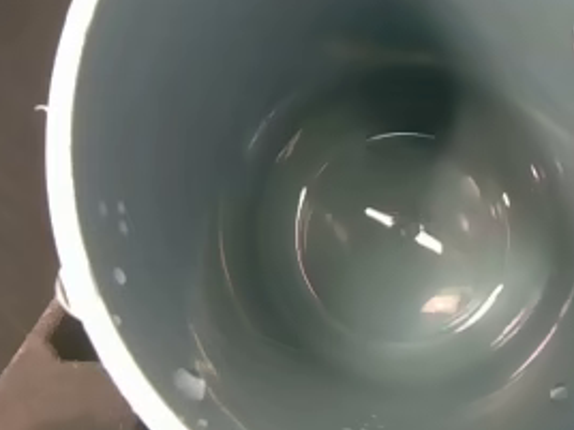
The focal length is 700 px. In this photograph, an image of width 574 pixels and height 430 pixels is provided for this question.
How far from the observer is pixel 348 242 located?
15.1cm

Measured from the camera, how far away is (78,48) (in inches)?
2.76

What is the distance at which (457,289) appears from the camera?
0.485 feet

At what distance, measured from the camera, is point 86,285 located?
66mm

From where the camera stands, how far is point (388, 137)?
0.151m

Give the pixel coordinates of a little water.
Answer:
(410, 249)

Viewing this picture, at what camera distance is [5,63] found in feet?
0.547

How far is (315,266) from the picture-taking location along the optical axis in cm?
15.1

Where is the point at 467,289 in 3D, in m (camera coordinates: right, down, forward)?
(0.039, 0.016, 0.147)

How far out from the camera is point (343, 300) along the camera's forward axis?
0.150 m
